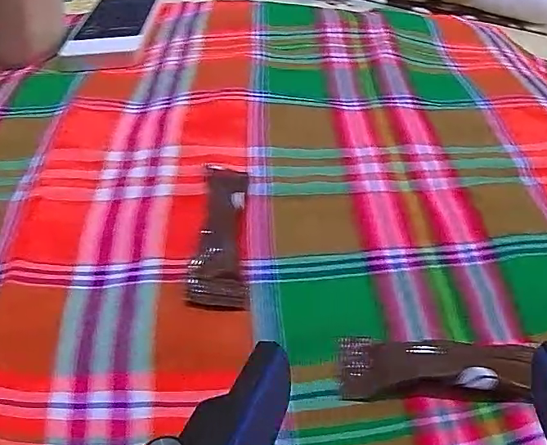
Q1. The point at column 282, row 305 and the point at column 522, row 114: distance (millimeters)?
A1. 230 millimeters

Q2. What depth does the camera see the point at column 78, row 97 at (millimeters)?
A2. 321 millimeters

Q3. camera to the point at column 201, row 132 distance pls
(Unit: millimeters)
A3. 293 millimeters

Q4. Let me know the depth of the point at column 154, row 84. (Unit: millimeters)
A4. 336 millimeters

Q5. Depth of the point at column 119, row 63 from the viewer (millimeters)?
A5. 363 millimeters

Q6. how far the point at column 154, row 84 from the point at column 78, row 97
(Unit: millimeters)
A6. 55 millimeters

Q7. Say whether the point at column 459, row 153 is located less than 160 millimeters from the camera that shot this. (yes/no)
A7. no

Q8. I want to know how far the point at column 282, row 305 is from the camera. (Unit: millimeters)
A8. 210 millimeters

